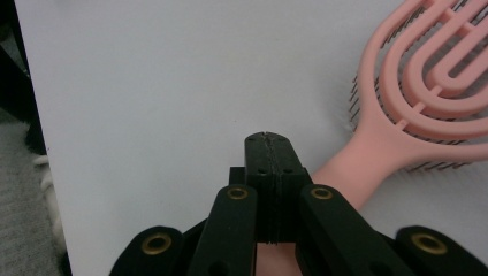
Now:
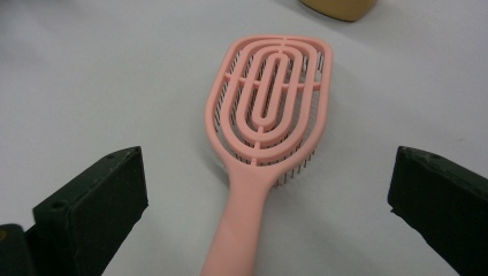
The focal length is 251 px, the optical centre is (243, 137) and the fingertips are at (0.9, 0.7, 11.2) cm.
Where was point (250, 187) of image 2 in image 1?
[379, 151]
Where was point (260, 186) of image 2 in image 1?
[392, 157]
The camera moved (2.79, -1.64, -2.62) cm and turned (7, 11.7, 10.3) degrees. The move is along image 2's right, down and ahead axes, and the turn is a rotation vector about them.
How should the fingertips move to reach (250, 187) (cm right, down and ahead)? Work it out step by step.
In image 1: (379, 151)
Lens distortion: small
With the camera's turn undone = (379, 151) rotated by (-7, -11.7, -10.3) degrees = (322, 161)
Disparity in x = 322 - 250 = 72 px
Pixels from centre = 322 - 243 = 79 px
Depth = (focal length * move right - pixels from centre * move ahead) / disparity = (251 * 2.79 - 79 * (-2.62)) / 72 = (700.29 - (-206.98)) / 72 = 907.27 / 72 = 12.6 cm
Right of the camera = (x - centre x) * depth / focal length = (250 - 243) * 12.6 / 251 = 0.4 cm
Down from the camera = (y - centre y) * depth / focal length = (187 - 137) * 12.6 / 251 = 2.5 cm
From the fingertips = (right, down, depth) - fingertips = (0.4, 2.5, 12.6) - (0.9, 0.7, 11.2) = (-0.5, 1.8, 1.4) cm
Between the fingers? no
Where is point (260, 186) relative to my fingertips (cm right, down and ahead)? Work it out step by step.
In image 1: (392, 157)
Lens distortion: small
With the camera's turn undone = (392, 157) rotated by (-7, -11.7, -10.3) degrees = (334, 164)
Disparity in x = 334 - 260 = 74 px
Pixels from centre = 334 - 243 = 91 px
Depth = (focal length * move right - pixels from centre * move ahead) / disparity = (251 * 2.79 - 91 * (-2.62)) / 74 = (700.29 - (-238.42)) / 74 = 938.71 / 74 = 12.7 cm
Right of the camera = (x - centre x) * depth / focal length = (260 - 243) * 12.7 / 251 = 0.9 cm
Down from the camera = (y - centre y) * depth / focal length = (186 - 137) * 12.7 / 251 = 2.5 cm
From the fingertips = (right, down, depth) - fingertips = (0.9, 2.5, 12.7) - (0.9, 0.7, 11.2) = (0.0, 1.8, 1.5) cm
Between the fingers? no
